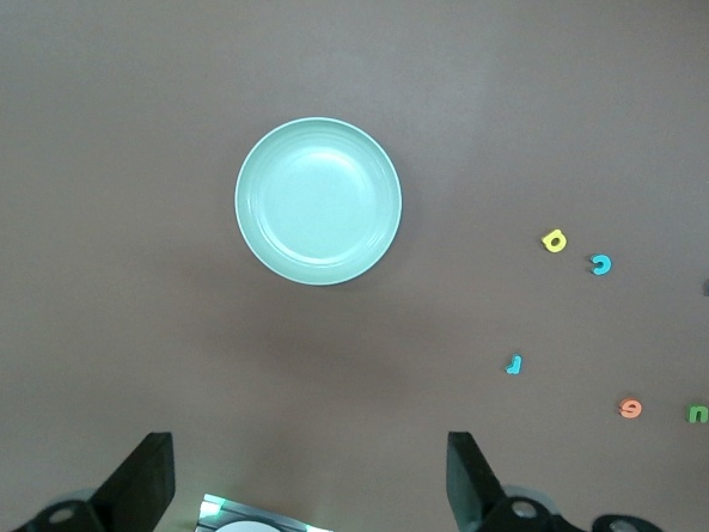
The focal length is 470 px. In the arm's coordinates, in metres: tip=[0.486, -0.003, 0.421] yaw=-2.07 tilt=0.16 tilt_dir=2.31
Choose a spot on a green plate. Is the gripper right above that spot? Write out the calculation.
Green plate: pixel (317, 184)
Where the gripper would land: (349, 238)
Gap right in the picture ≈ -0.038 m
Gap up in the picture ≈ 0.066 m
Picture right, in the arm's axes = (cos(yaw), sin(yaw)) = (cos(-2.07), sin(-2.07)) = (-0.479, -0.878)
Picture up, in the arm's axes = (-sin(yaw), cos(yaw)) = (0.878, -0.479)
Move = gap right × picture right + gap up × picture up = -0.038 × (-0.479, -0.878) + 0.066 × (0.878, -0.479) = (0.076, 0.002) m
New position = tip + move = (0.486, -0.003) + (0.076, 0.002) = (0.562, -0.001) m
Length of the move = √(0.076² + 0.002²) = 0.076 m
Lined up (within 0.02 m)? 0.076 ≥ 0.02, so no
